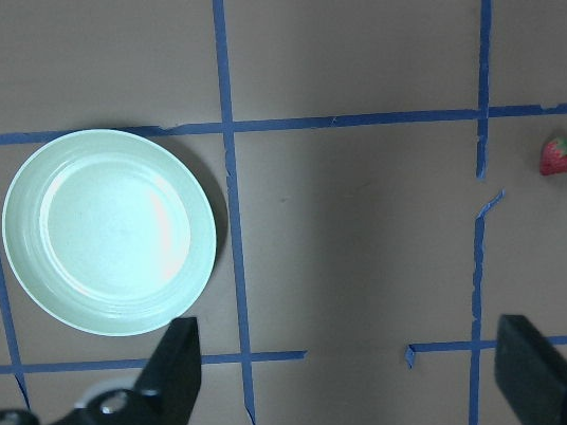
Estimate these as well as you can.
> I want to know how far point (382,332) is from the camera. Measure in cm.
50.3
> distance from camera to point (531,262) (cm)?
48.1
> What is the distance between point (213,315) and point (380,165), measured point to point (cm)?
22.4
